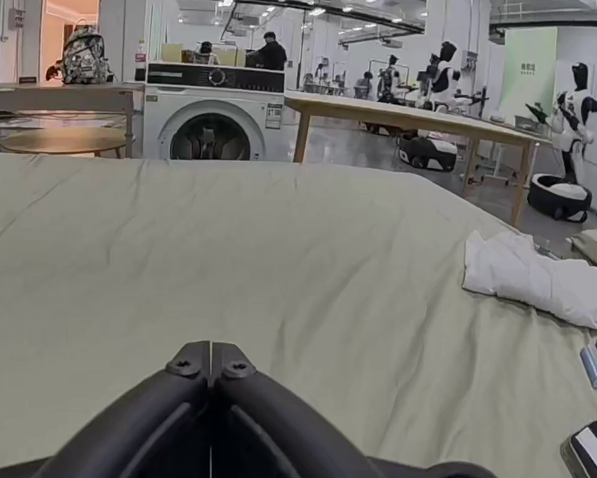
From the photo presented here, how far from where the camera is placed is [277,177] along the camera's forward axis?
87.0 cm

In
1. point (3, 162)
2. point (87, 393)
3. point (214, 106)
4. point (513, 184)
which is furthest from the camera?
point (513, 184)

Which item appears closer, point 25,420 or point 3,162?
point 25,420

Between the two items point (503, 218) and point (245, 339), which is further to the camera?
point (503, 218)

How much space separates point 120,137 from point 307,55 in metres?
6.366

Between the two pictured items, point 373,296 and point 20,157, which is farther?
point 20,157

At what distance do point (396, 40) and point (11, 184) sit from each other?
7.993m

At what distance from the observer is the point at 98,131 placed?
175.4 centimetres

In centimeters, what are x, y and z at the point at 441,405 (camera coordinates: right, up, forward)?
(14.2, -15.9, 31.2)

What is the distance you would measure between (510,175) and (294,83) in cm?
461.8

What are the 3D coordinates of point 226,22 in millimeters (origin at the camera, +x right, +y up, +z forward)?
(-1337, 4558, 6539)

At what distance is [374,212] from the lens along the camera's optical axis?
2.454ft

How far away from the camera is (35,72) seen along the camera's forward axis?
4.658 metres

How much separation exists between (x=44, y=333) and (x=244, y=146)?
1.316 m

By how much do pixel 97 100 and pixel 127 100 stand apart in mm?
137

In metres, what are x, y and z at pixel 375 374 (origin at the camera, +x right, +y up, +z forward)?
(0.080, -0.133, 0.344)

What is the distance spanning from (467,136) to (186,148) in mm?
1424

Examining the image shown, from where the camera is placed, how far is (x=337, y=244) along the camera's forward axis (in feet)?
1.931

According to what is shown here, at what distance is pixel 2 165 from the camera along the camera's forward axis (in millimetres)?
658

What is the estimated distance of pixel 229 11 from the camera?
21.355 feet

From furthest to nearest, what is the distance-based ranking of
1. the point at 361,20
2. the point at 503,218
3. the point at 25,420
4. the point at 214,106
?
1. the point at 361,20
2. the point at 503,218
3. the point at 214,106
4. the point at 25,420

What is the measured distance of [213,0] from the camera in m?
6.371

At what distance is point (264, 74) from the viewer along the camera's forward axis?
1.367 metres
